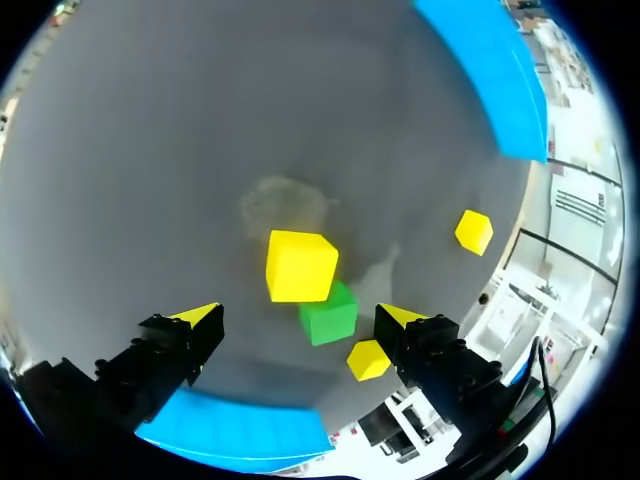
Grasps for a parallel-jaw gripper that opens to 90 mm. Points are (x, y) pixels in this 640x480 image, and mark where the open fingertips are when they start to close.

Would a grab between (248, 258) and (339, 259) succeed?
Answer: Yes

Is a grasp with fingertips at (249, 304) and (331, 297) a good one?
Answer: No

